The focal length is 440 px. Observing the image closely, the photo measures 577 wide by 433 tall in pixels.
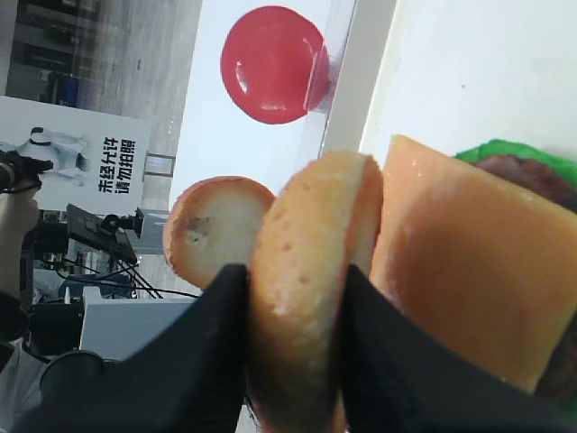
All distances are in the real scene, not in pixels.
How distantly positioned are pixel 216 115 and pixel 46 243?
1.09 meters

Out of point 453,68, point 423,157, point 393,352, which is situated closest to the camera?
point 393,352

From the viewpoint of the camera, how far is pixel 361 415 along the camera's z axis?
0.09 metres

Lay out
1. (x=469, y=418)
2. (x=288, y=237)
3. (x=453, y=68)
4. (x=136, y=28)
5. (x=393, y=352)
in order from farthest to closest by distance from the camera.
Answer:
1. (x=136, y=28)
2. (x=453, y=68)
3. (x=288, y=237)
4. (x=393, y=352)
5. (x=469, y=418)

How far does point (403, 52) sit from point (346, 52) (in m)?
0.04

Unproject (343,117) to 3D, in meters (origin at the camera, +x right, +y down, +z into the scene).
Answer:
(0.035, -0.056, 0.289)

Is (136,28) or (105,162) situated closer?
(105,162)

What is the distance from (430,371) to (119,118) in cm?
279.5

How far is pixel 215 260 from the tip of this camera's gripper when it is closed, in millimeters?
217

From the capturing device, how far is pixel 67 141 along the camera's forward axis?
2494 millimetres

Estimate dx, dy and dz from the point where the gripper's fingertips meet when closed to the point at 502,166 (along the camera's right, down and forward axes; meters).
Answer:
(0.072, -0.037, 0.027)

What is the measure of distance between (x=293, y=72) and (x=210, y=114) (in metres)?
0.30

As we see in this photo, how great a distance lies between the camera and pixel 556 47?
188mm

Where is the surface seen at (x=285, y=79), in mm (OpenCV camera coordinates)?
(-4, -86, 310)

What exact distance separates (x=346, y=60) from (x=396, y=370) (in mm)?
242

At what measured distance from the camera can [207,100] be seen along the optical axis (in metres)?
0.60

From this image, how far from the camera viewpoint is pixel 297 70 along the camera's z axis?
311mm

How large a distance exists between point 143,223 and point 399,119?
1.02 meters

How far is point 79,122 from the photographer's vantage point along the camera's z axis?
251.4 centimetres

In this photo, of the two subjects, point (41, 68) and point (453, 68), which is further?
point (41, 68)

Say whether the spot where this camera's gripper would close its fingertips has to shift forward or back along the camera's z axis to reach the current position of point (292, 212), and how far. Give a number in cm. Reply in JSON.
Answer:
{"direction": "back", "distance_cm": 1.8}

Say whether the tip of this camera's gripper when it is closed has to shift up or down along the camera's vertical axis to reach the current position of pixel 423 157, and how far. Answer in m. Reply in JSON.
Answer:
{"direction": "up", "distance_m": 0.042}

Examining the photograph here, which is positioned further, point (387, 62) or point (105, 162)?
point (105, 162)

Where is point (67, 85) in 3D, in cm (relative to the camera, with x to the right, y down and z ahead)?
(-344.3, -180.4, 683.1)

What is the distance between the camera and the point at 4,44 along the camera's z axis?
6.34 meters

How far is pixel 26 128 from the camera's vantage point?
238.4 cm

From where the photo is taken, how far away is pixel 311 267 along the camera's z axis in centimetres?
9.4
